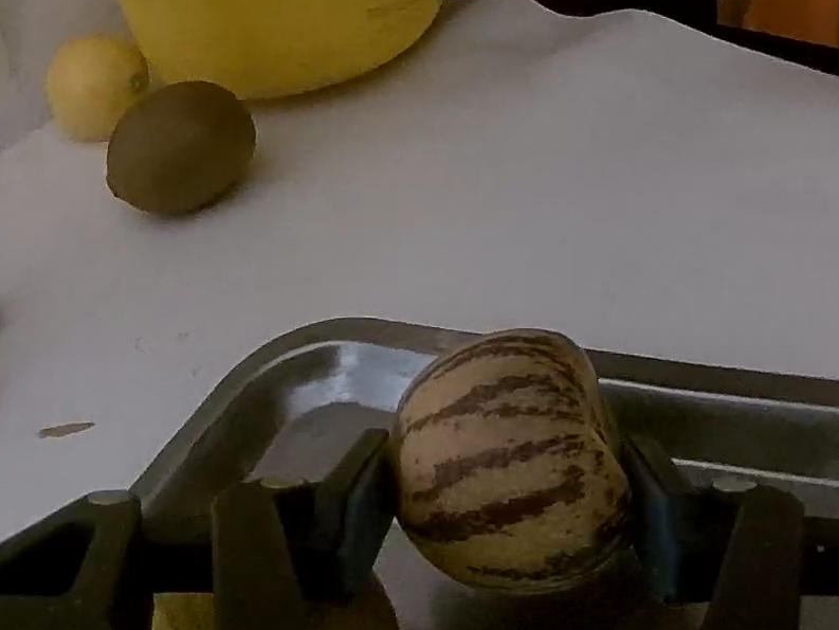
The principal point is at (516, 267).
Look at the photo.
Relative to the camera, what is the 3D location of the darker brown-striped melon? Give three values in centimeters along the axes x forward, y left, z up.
[11.1, -0.1, -3.3]
